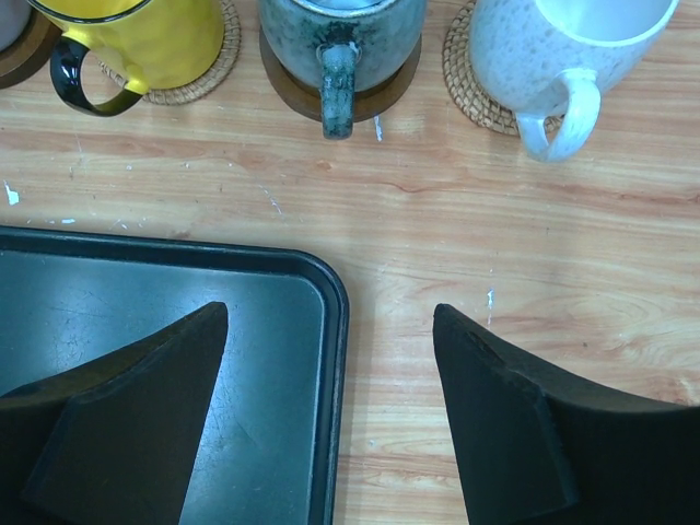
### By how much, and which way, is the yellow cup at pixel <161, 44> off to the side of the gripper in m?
left: 0.095 m

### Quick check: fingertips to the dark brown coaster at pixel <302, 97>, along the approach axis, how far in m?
0.183 m

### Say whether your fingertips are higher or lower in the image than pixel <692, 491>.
higher

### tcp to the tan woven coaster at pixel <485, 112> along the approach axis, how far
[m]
0.182 m

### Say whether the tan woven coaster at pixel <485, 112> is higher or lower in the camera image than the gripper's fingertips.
higher

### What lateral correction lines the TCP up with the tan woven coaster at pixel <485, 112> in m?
right: 0.101 m

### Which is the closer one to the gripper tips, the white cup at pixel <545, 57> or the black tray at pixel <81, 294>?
the white cup

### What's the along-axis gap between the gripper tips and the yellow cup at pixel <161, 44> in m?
0.156 m

